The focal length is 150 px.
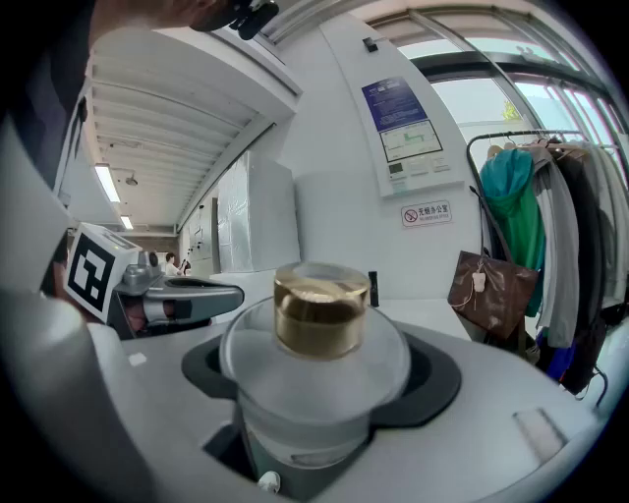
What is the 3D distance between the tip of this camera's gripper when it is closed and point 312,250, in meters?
0.86

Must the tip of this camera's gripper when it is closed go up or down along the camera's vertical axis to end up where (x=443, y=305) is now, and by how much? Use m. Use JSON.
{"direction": "down", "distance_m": 0.196}

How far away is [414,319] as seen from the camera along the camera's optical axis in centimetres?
47.8

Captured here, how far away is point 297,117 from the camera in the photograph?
3.443ft

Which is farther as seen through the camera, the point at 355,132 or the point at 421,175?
the point at 355,132

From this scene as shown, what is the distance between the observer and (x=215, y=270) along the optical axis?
0.90 meters

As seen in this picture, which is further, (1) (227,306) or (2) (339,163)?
(2) (339,163)

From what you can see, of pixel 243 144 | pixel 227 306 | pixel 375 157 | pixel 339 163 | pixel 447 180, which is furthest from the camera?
pixel 243 144

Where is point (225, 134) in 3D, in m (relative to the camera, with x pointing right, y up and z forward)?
(-1.090, 1.380, 1.349)

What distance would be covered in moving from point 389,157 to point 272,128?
1252mm

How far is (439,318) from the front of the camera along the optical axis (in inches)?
16.86

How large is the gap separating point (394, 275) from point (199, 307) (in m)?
0.79

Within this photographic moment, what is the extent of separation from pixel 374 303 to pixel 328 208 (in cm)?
60.1

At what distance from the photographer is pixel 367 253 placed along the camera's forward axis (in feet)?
2.58

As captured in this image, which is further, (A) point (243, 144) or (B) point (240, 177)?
(A) point (243, 144)

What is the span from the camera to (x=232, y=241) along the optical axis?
0.77 metres

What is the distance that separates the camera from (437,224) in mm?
588

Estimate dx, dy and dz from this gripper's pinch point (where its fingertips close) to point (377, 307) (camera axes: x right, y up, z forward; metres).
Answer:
(0.303, -0.227, 0.550)

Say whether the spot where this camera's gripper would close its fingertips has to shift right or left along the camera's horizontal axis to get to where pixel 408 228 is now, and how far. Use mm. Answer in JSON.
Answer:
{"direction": "right", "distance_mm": 466}

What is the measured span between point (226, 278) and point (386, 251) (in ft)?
2.68

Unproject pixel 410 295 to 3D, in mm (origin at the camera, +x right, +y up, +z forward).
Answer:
(474, -234, 659)

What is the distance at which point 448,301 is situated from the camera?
526 mm

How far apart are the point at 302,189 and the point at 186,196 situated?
9.767ft

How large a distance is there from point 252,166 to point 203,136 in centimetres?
144.4

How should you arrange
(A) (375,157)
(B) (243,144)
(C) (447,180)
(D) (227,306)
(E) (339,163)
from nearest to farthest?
(D) (227,306) → (C) (447,180) → (A) (375,157) → (E) (339,163) → (B) (243,144)

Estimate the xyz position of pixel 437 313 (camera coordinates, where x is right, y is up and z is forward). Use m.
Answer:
(0.481, -0.258, 0.462)

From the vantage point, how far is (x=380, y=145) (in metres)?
0.68
